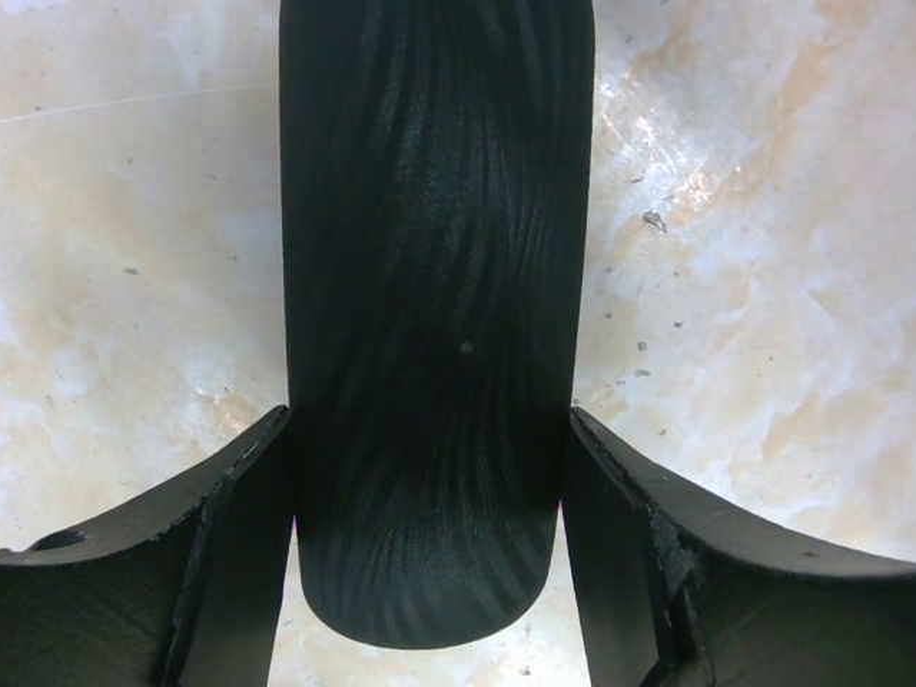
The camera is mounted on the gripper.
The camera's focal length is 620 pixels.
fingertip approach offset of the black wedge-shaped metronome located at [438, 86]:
0.8in
